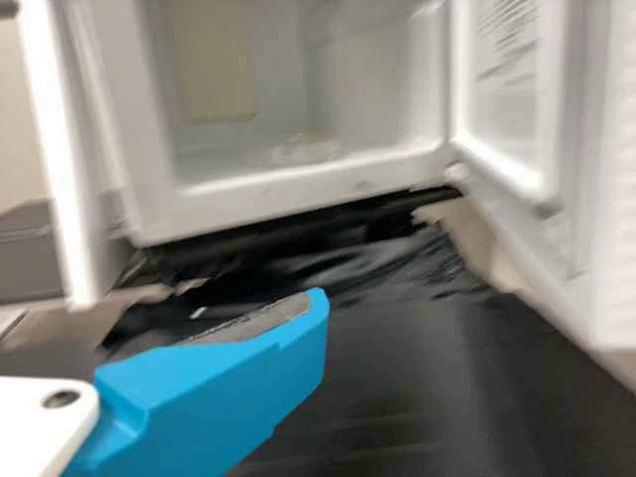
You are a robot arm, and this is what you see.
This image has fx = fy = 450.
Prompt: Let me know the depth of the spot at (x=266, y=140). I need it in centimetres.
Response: The camera is 61.7 cm from the spot at (x=266, y=140).

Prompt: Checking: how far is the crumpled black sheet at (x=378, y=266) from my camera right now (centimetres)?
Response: I'd say 38.0 cm.

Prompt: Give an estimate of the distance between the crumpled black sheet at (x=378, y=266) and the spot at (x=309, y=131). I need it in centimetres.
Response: About 31.4 cm apart.

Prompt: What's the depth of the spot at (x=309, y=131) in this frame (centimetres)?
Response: The depth is 63.3 cm.

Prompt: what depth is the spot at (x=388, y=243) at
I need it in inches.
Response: Roughly 15.9 in.

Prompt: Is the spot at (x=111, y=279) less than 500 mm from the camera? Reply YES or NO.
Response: YES

